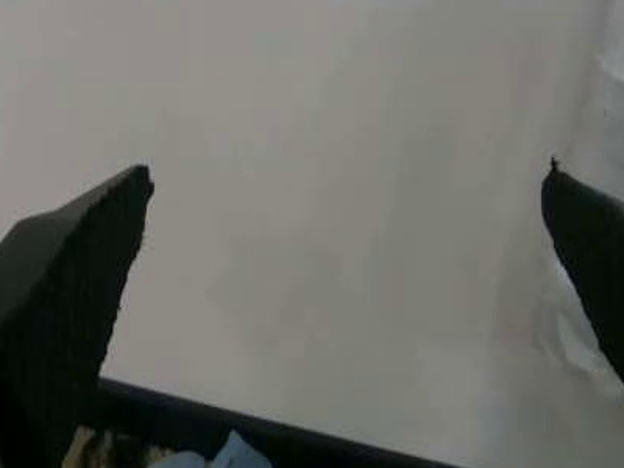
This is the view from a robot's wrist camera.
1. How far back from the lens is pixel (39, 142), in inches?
16.2
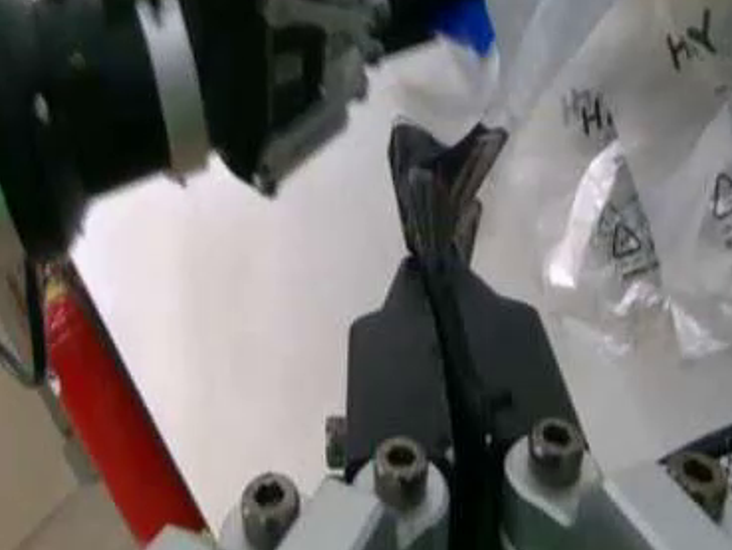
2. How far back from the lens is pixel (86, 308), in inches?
34.5
